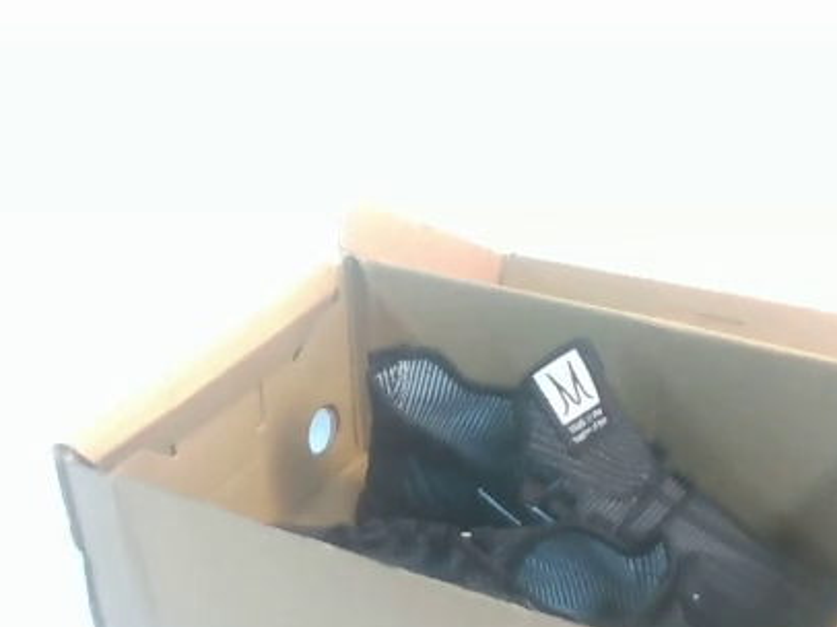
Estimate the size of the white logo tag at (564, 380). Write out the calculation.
Actual size ≈ 2.7 cm
Endpoints: (554, 361), (583, 413)
Size in pixels = √((583 - 554)² + (413 - 361)²) = 60 px
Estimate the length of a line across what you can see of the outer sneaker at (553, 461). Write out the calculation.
Actual size ≈ 22.4 cm
Endpoints: (370, 389), (788, 553)
Size in pixels = √((788 - 370)² + (553 - 389)²) = 449 px
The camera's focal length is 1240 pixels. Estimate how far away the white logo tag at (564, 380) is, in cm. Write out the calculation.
Distance = focal length × actual size / size in pixels = 1240 × 2.7 / 60 = 55.8 cm
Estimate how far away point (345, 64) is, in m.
0.82
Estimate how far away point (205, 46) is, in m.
0.86
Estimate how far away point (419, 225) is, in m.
0.74
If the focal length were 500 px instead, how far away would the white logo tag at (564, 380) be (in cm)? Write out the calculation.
Distance = focal length × actual size / size in pixels = 500 × 2.7 / 60 = 22.5 cm
